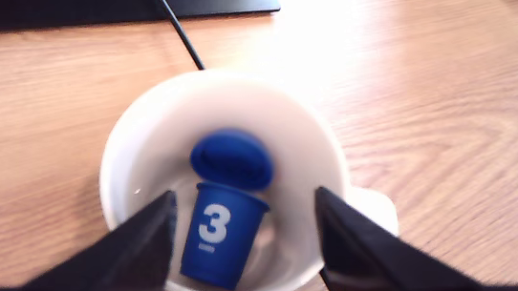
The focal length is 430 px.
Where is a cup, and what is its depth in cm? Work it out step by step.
Location: (226, 217)
Edge pixels: (205, 281), (236, 189)
Apparent size = √((236 - 205)² + (281 - 189)²) = 97 px
Real size ≈ 3.5 cm
Depth = focal length · real size / apparent size = 430 · 3.5 / 97 = 15.5 cm
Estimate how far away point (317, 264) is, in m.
0.127
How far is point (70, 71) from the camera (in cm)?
24.6
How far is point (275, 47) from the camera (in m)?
0.278
